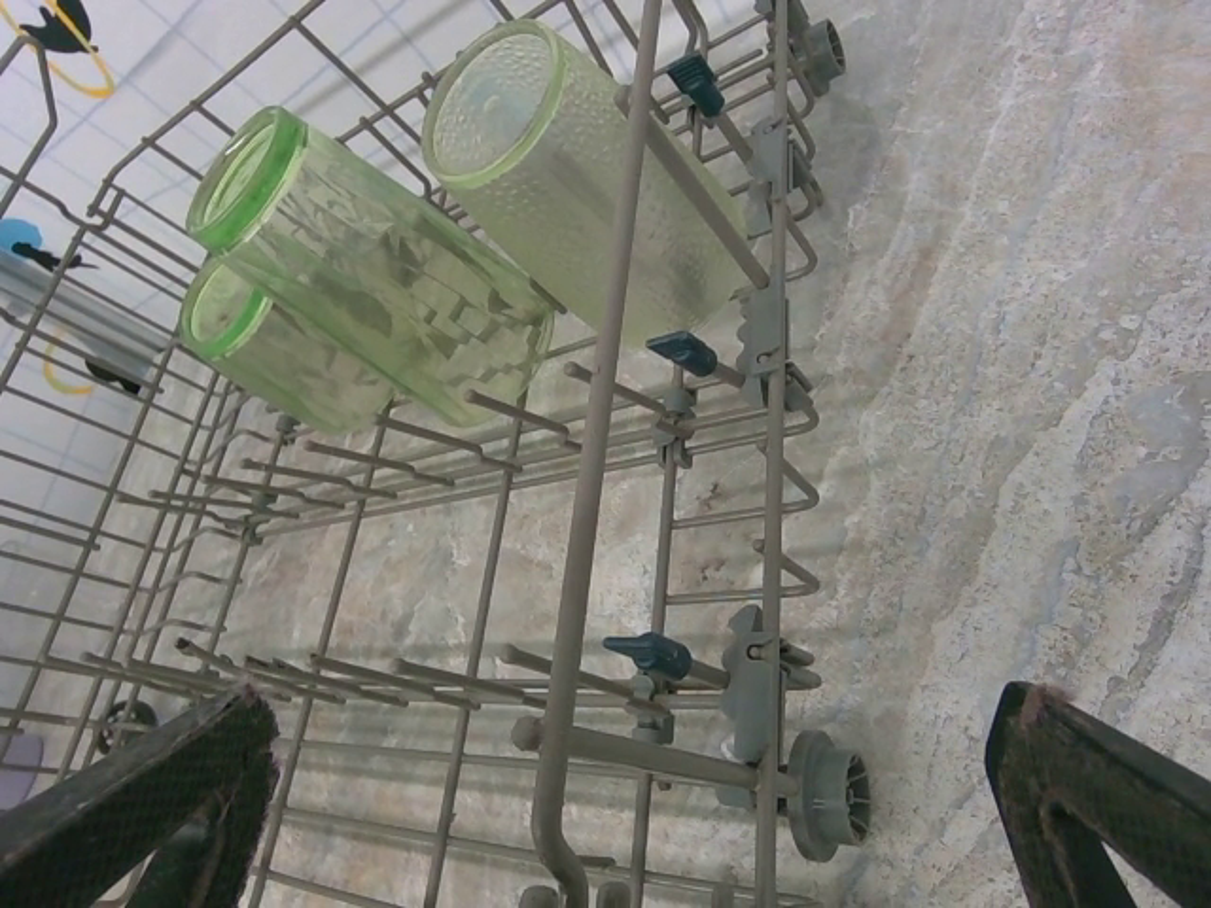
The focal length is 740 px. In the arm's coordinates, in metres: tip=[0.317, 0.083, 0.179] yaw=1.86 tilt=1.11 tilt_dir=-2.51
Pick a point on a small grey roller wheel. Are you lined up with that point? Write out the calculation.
Small grey roller wheel: at (829, 808)
Going straight down, the gripper lands at: (954, 825)
Gap right in the picture ~ -0.026 m
Gap up in the picture ~ 0.005 m
Picture right, in the arm's axes = (cos(yaw), sin(yaw)) = (cos(1.86), sin(1.86)) = (-0.285, 0.958)
Picture up, in the arm's axes = (-sin(yaw), cos(yaw)) = (-0.958, -0.285)
Move = gap right * picture right + gap up * picture up = -0.026 * (-0.285, 0.958) + 0.005 * (-0.958, -0.285) = (0.003, -0.026) m
New position = tip + move = (0.317, 0.083) + (0.003, -0.026) = (0.320, 0.057) m
Distance to move = sqrt(0.003**2 + (-0.026)**2) = 0.026 m
Lined up (within 0.02 m)? 0.026 >= 0.02, so no
